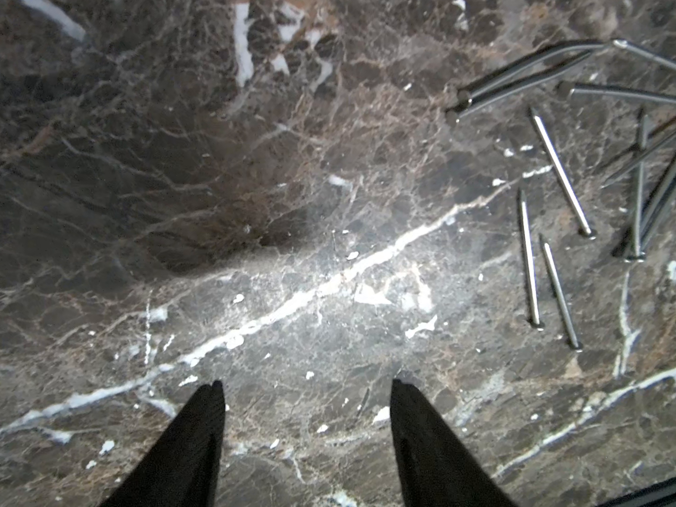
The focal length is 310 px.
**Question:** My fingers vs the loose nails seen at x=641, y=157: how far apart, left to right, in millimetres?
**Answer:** right: 162 millimetres

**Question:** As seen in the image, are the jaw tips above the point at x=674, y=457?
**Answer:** yes

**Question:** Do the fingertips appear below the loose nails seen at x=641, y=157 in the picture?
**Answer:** yes

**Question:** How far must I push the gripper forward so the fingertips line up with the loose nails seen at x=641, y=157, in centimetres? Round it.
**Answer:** 9 centimetres

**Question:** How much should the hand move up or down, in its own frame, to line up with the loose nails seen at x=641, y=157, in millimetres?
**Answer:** up: 46 millimetres

